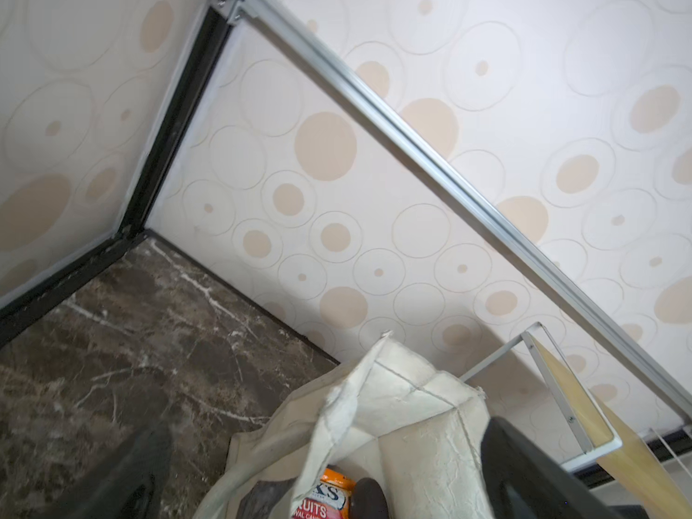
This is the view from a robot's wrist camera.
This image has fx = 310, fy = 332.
Q: Let me know the depth of the surface at (574,487). (Unit: cm)
A: 7.1 centimeters from the camera.
Q: For this image, determine the depth of the surface at (457,473). (Unit: cm)
A: It's about 32.8 centimeters away.
Q: How much extra depth does the surface at (324,213) have over the surface at (3,277) in cm?
A: Around 22.0 centimeters, I think.
Q: Give an estimate of the distance between the surface at (193,310) and the surface at (5,135). (Unit: cm)
A: About 33.0 centimeters, straight-line.
Q: If you measured from the camera, would the surface at (108,314) or the surface at (193,310) be closer?
A: The surface at (108,314) is closer to the camera.
Q: Find the distance between the surface at (324,213) and the surface at (3,277). (Unit: cm)
A: That's roughly 45.7 centimeters.
